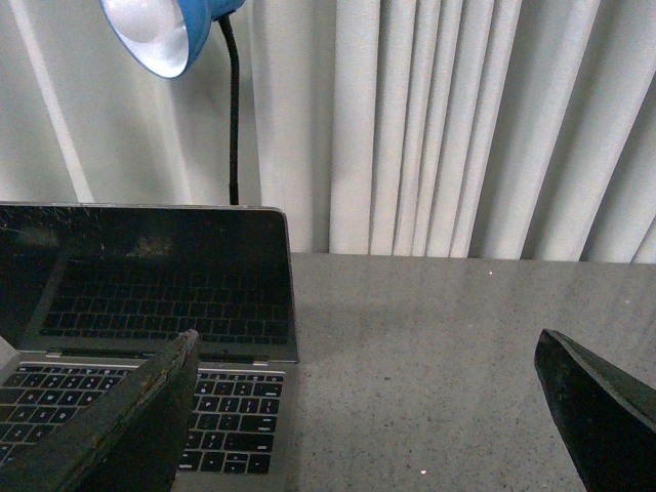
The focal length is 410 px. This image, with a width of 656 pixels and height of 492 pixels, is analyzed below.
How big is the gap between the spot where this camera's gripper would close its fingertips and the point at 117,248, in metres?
0.29

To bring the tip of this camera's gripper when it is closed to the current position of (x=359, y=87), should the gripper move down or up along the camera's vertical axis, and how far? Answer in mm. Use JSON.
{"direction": "up", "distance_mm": 219}

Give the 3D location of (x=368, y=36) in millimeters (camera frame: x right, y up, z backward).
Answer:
(45, 242, -456)

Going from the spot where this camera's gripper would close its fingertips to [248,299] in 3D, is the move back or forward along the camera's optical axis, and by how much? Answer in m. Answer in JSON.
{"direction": "forward", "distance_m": 0.261}

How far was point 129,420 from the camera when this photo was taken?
0.228ft

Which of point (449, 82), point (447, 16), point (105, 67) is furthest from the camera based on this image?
point (105, 67)

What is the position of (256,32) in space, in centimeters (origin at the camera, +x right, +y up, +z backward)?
(-8.4, 25.6, -47.3)

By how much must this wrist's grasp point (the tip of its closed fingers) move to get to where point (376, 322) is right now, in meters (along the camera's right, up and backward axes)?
(0.050, -0.064, -0.394)

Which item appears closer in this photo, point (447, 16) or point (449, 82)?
point (447, 16)

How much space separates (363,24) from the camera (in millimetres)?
450

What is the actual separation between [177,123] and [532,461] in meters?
0.54

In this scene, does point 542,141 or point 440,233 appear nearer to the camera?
point 542,141

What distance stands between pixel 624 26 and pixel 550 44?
8.1 cm

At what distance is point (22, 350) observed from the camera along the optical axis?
436 millimetres

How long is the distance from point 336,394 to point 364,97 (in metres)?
0.34

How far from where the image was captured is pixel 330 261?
0.61m

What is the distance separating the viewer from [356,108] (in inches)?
19.78

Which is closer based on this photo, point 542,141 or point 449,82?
point 449,82

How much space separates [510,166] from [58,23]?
1.962 feet

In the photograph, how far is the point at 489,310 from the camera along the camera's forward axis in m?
0.52

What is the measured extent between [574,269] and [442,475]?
412mm

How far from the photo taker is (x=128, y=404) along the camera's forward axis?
7.0 cm

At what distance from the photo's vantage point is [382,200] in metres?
0.58

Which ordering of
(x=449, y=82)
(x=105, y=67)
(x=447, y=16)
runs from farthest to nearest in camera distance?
(x=105, y=67), (x=449, y=82), (x=447, y=16)

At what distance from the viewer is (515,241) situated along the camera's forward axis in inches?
24.18

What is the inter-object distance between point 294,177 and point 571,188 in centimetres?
39.0

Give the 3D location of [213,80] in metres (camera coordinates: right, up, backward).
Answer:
(-0.149, 0.221, -0.525)
